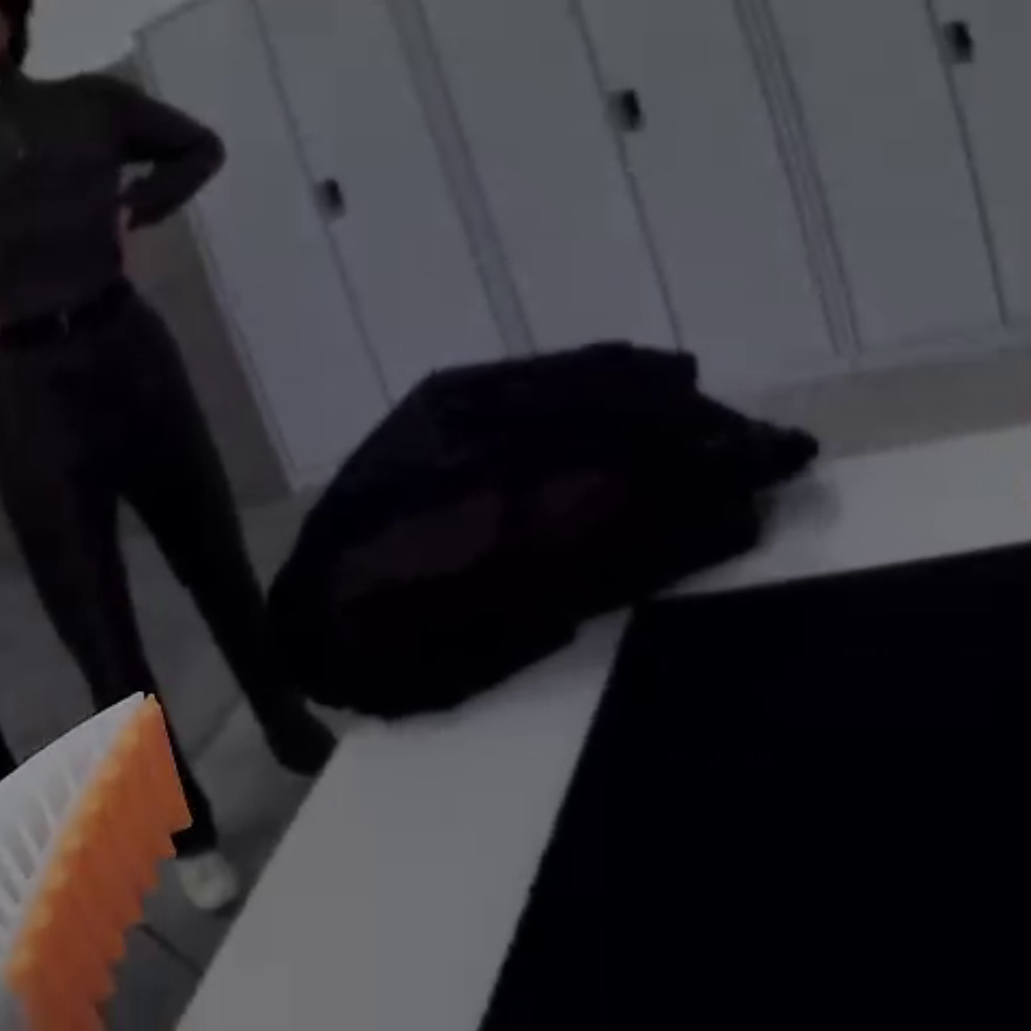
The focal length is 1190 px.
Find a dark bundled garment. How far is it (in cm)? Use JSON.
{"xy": [510, 516], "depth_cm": 81.9}
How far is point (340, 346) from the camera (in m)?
3.84
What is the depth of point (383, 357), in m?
3.83
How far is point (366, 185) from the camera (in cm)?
356.1
